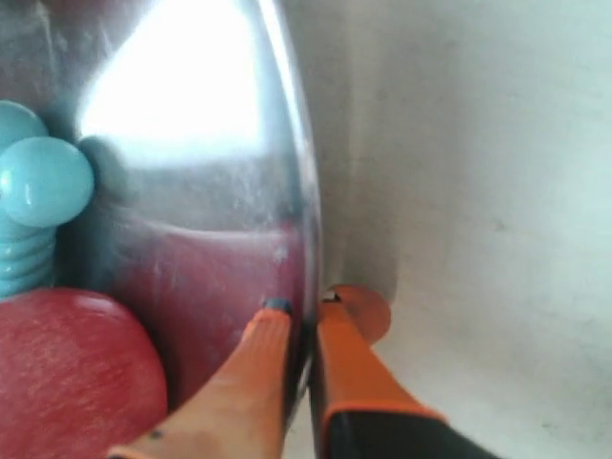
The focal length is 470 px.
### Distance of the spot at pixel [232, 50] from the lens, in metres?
Depth: 0.129 metres.

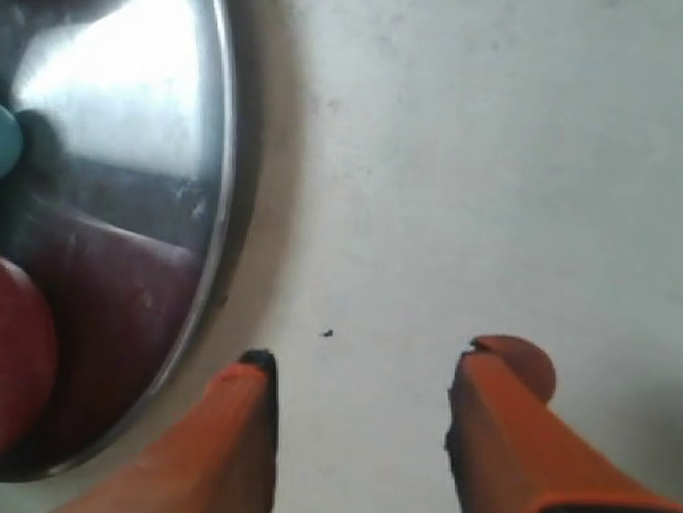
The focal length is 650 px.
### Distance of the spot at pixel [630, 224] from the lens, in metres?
Depth: 0.147 metres.

